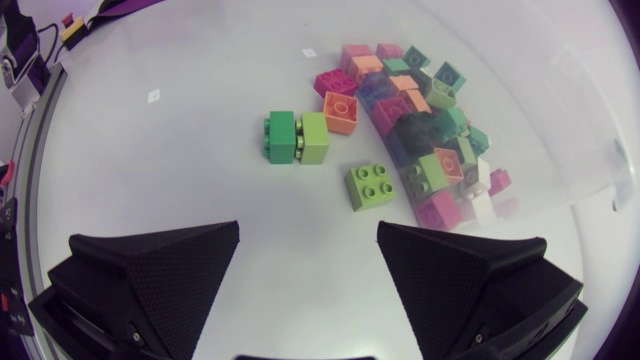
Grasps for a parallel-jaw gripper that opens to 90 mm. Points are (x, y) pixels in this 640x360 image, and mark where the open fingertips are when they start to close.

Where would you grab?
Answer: [[255, 119], [337, 175]]

